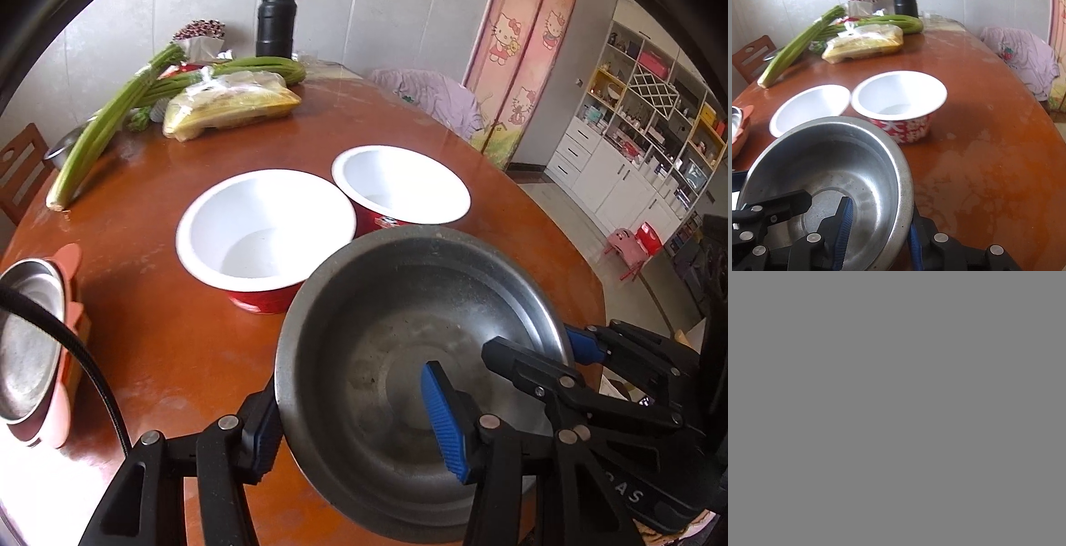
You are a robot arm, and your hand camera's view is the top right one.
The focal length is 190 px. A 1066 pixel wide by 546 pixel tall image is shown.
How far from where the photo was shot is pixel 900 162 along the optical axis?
0.12m

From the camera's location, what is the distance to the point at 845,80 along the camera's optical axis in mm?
372

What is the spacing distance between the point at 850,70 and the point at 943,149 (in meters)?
0.30

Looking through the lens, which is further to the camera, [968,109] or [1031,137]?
[968,109]

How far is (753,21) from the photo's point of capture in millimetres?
894

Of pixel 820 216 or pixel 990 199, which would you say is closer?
pixel 820 216

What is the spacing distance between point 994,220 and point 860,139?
0.14 meters

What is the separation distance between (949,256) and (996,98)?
288 millimetres

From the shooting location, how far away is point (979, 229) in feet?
0.46

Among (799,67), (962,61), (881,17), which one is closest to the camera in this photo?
(962,61)

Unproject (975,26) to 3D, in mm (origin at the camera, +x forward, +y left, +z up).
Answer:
(1029, -531, 739)

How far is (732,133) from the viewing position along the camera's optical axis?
0.820 ft

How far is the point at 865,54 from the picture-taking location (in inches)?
17.63

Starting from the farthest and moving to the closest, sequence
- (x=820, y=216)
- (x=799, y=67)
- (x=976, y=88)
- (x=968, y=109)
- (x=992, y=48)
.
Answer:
(x=992, y=48), (x=799, y=67), (x=976, y=88), (x=968, y=109), (x=820, y=216)

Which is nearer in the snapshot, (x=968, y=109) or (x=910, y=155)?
(x=910, y=155)

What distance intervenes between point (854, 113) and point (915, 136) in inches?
4.37

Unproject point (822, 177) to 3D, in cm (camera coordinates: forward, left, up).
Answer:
(15.6, 6.9, -3.8)

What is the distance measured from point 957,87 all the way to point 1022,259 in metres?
0.28

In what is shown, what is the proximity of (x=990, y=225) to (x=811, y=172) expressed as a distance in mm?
174

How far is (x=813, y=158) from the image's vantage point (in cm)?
15.7

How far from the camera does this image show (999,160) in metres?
0.19

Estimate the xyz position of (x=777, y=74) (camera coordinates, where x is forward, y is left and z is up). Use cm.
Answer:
(44.6, 35.1, 19.3)

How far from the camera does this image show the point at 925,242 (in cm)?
7.4
